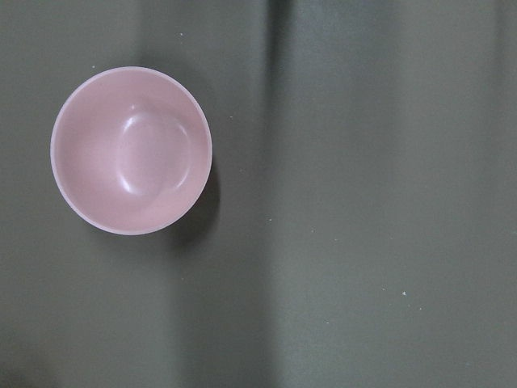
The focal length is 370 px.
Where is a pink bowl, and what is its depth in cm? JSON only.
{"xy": [132, 141], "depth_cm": 35.6}
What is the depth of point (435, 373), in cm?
33.2
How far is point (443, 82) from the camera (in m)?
0.329
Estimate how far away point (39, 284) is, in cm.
36.8
